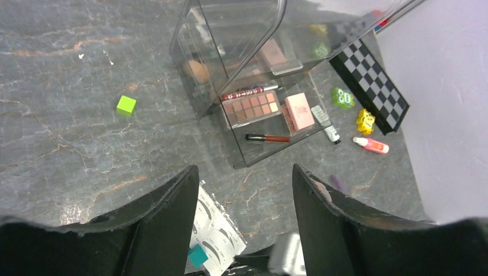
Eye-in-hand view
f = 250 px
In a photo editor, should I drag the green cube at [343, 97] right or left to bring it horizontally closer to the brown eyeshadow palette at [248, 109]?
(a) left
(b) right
a
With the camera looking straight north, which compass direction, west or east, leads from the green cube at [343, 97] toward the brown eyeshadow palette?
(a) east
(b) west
b
